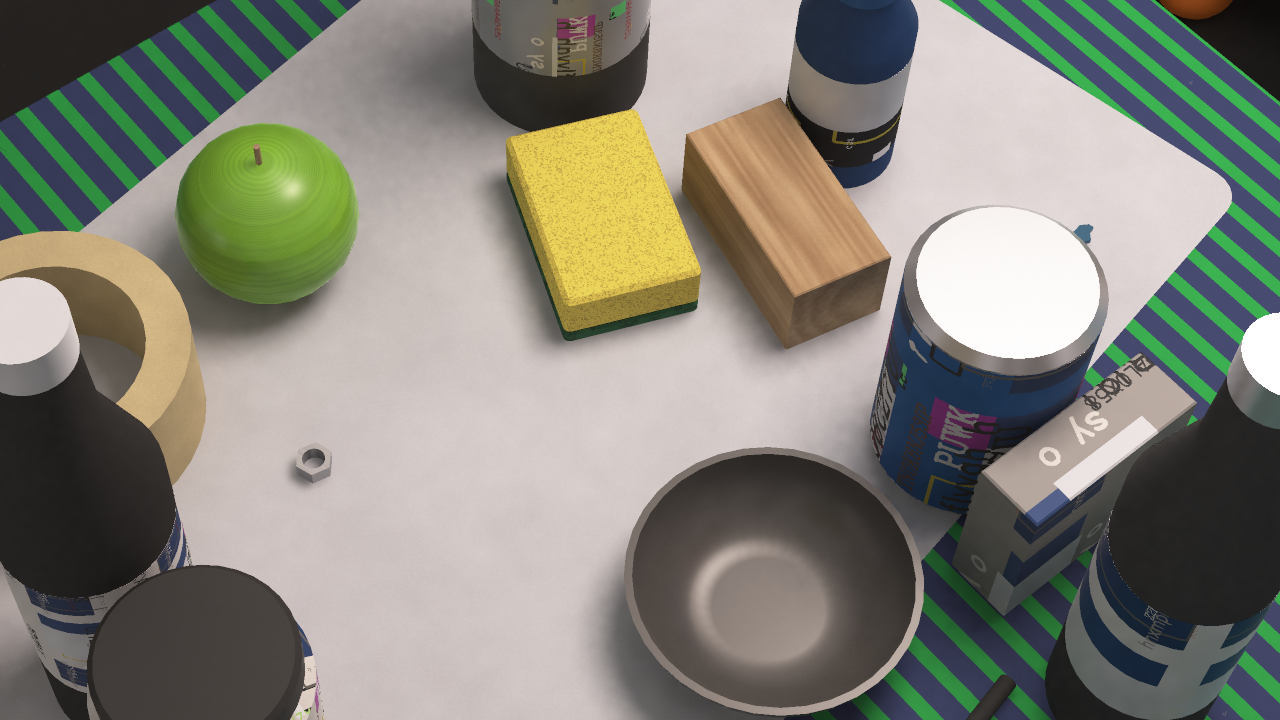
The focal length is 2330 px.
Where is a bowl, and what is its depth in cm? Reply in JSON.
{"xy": [773, 582], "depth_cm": 88.5}
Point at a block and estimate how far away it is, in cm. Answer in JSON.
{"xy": [784, 223], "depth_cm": 93.3}
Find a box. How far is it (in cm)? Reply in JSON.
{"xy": [1064, 482], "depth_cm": 83.5}
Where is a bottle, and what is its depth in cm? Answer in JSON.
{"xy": [72, 489], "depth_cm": 71.2}
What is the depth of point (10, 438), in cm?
69.7
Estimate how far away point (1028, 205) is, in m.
0.991
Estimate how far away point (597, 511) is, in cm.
90.4
